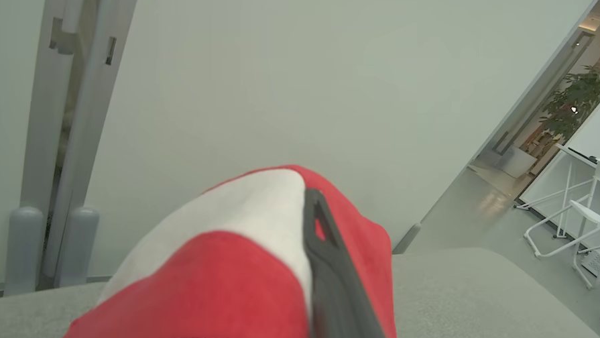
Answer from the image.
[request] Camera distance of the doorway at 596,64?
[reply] It's 338.5 cm away.
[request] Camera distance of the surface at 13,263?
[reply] It's 45.5 cm away.
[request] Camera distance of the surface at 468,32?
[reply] It's 65.5 cm away.
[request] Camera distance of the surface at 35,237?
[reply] It's 43.7 cm away.
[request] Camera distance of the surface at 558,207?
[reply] It's 260.6 cm away.
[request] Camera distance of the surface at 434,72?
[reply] It's 67.1 cm away.
